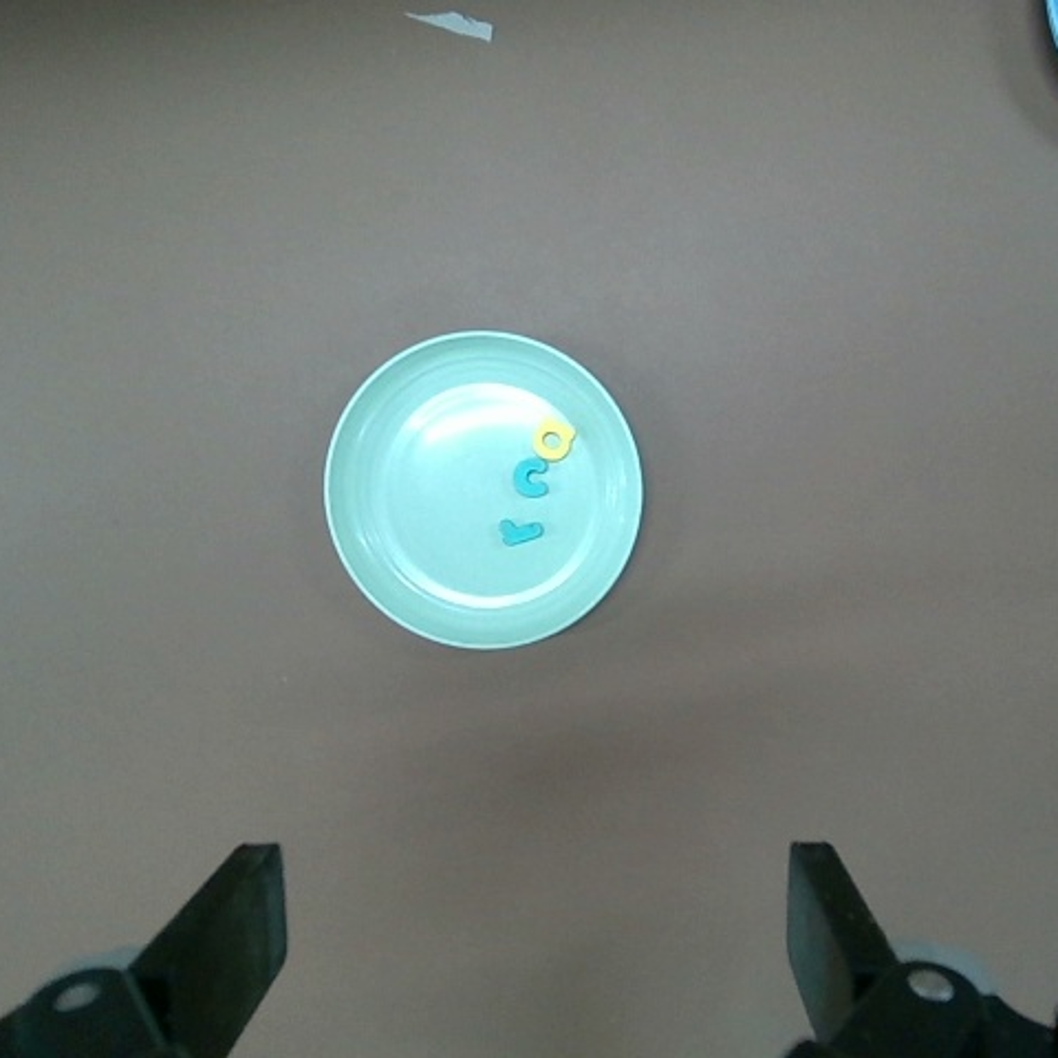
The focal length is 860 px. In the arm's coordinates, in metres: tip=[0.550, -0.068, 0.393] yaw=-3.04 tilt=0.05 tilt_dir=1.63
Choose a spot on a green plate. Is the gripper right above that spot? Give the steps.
Green plate: at (437, 508)
Spot straight below the gripper: (578, 551)
Gap right in the image ~ -0.090 m
Gap up in the image ~ 0.030 m
Image right, in the arm's axes = (cos(yaw), sin(yaw)) = (cos(-3.04), sin(-3.04)) = (-0.995, -0.101)
Image up, in the arm's axes = (-sin(yaw), cos(yaw)) = (0.101, -0.995)
Move = gap right * image right + gap up * image up = -0.090 * (-0.995, -0.101) + 0.030 * (0.101, -0.995) = (0.093, -0.021) m
Target = tip + move = (0.550, -0.068) + (0.093, -0.021) = (0.643, -0.089) m
Distance to move = sqrt(0.093**2 + (-0.021)**2) = 0.095 m
Lined up (within 0.02 m)? 0.095 >= 0.02, so no
